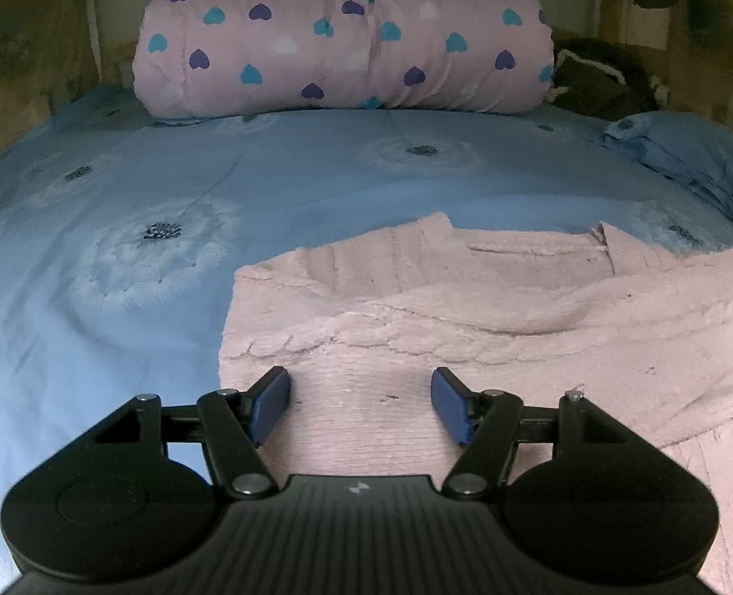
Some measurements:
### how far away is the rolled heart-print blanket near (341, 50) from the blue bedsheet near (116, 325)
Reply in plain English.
56.9 centimeters

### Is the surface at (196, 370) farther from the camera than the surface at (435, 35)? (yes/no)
No

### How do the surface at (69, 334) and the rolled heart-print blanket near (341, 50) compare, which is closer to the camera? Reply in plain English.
The closer one is the surface at (69, 334).

